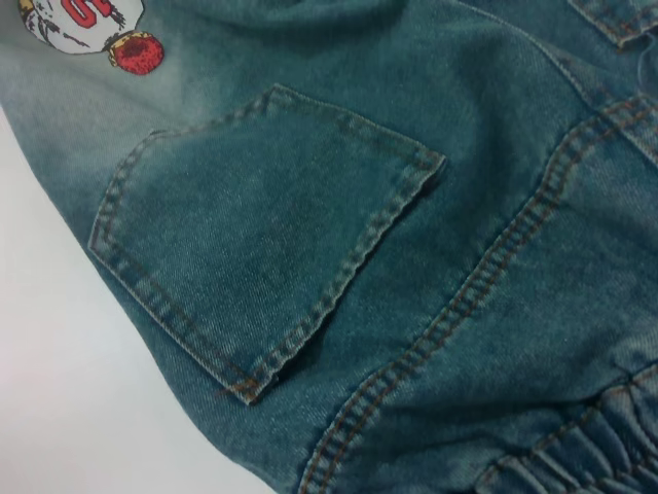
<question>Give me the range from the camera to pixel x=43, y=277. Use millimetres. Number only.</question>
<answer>294</answer>
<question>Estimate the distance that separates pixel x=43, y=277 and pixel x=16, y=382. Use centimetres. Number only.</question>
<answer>4.9</answer>
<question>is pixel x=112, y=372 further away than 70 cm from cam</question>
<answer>Nope.</answer>
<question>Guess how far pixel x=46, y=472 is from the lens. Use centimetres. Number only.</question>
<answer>25.9</answer>
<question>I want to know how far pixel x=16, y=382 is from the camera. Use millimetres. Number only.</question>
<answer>278</answer>
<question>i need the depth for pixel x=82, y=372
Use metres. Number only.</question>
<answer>0.269</answer>
